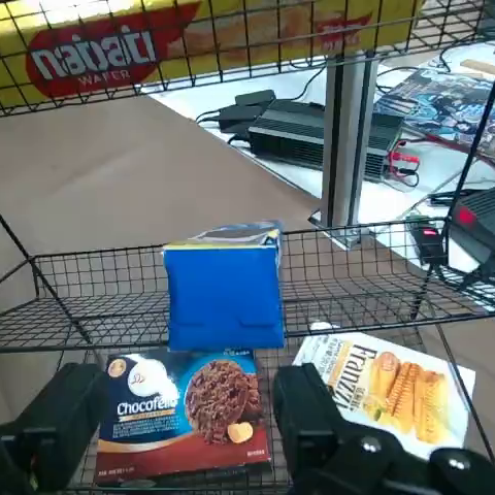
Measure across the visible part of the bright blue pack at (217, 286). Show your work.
Real size ≈ 5.3 cm
Opposite edges: (169, 289), (278, 284)
Apparent size = √((278 - 169)² + (289 - 284)²) = 109 px
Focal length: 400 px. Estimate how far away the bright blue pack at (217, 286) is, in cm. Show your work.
Distance = focal length × real size / apparent size = 400 × 5.3 / 109 = 19.4 cm
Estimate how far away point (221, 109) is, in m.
0.878
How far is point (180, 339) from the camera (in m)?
0.203
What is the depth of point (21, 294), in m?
0.598
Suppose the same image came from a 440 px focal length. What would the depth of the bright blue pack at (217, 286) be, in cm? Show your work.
Distance = focal length × real size / apparent size = 440 × 5.3 / 109 = 21.4 cm
